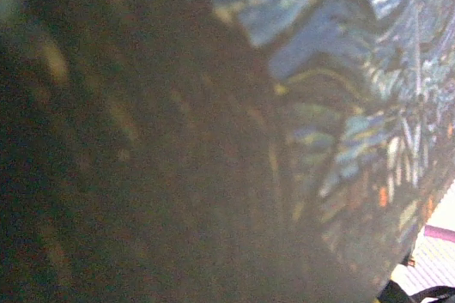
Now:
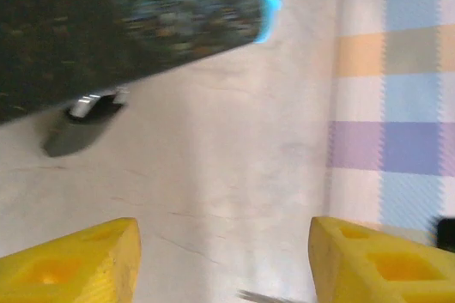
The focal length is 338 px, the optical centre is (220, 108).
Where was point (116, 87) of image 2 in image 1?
moved
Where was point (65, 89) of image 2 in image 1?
moved
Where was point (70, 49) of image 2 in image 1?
moved
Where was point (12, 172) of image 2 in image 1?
out of view
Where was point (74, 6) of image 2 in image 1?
moved
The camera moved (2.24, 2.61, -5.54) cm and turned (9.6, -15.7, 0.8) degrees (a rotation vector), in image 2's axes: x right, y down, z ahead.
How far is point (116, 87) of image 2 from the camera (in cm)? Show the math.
In image 1: it moved, so can't triangulate
Depth ≈ 10.0 cm
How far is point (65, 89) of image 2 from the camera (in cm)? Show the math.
In image 1: it moved, so can't triangulate
Depth ≈ 8.6 cm
